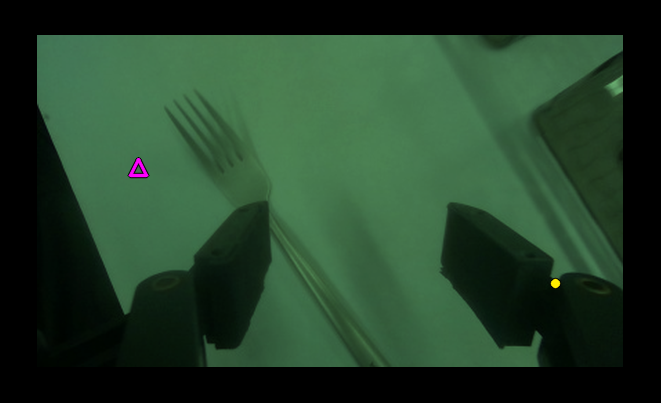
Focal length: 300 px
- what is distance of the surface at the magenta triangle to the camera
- 16.0 centimeters
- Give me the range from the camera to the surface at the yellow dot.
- 6.4 centimeters
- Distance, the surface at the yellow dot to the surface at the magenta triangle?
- 18.2 centimeters
